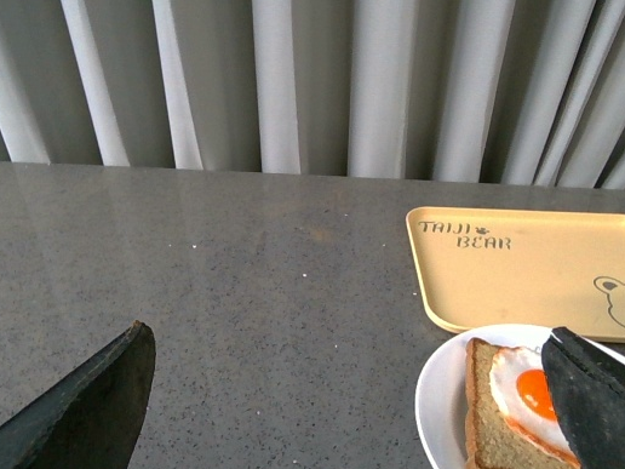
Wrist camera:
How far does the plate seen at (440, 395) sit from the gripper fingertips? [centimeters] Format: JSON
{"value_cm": 28.3}

